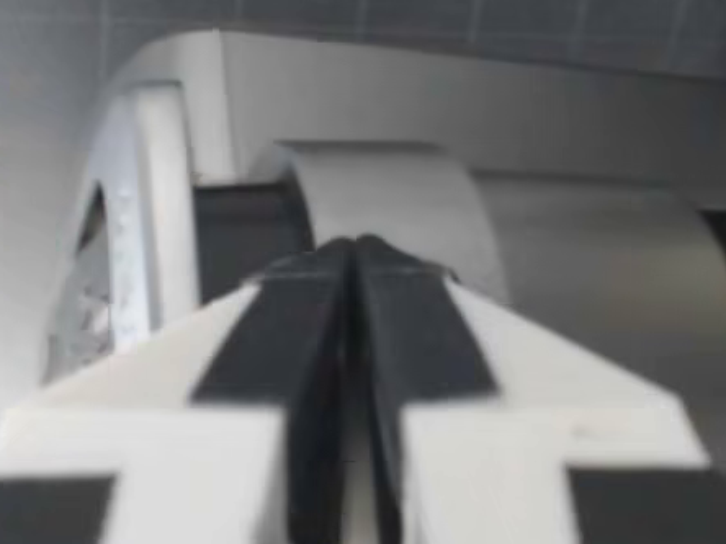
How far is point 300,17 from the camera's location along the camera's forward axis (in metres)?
0.38

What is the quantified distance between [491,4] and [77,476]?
36.0cm

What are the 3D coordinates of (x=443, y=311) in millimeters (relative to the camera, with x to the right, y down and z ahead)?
(7, 3, 92)

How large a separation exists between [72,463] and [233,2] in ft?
1.08

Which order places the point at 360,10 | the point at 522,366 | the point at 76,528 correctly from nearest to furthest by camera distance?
1. the point at 76,528
2. the point at 522,366
3. the point at 360,10

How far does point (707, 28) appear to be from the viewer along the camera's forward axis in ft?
1.39

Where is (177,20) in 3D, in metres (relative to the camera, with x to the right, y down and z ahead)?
(-0.067, -0.091, 0.371)

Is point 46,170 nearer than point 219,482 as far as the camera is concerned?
No

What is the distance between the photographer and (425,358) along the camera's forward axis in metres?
0.08

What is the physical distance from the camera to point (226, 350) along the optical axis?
82 mm

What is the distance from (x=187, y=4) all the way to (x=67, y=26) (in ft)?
0.14

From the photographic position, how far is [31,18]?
35.6 cm

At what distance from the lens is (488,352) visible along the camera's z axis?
0.08m

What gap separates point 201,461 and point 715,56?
1.361 ft

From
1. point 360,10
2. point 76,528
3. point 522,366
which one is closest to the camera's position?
point 76,528

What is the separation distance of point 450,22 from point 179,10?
4.06 inches

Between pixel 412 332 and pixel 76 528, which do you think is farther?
pixel 412 332

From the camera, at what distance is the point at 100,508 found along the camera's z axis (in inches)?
2.30

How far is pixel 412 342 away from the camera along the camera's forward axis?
0.08 metres

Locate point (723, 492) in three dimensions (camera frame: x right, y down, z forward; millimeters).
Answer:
(20, 12, 60)

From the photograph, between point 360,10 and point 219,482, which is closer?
point 219,482

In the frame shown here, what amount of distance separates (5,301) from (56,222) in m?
0.04

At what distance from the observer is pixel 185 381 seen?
76 mm
